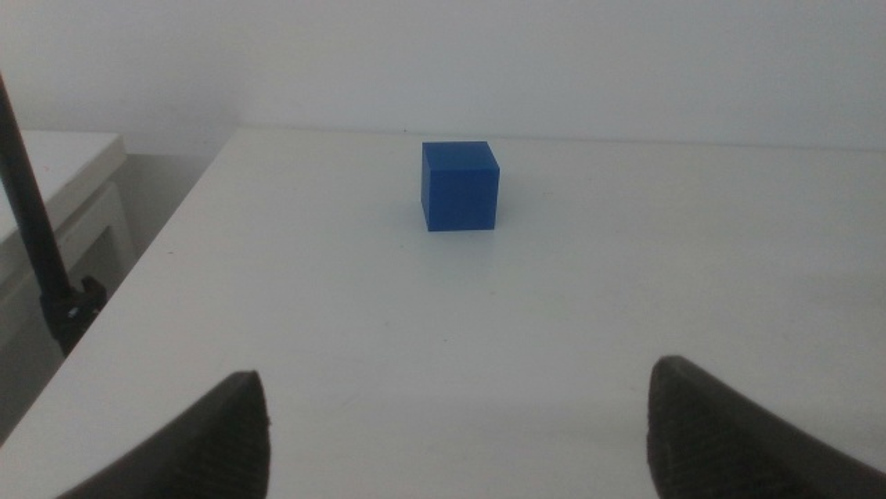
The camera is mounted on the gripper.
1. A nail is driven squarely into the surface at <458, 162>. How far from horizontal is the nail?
About 88 deg.
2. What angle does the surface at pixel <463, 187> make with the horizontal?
About 82 deg.
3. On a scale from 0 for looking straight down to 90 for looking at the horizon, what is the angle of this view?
About 58 deg.
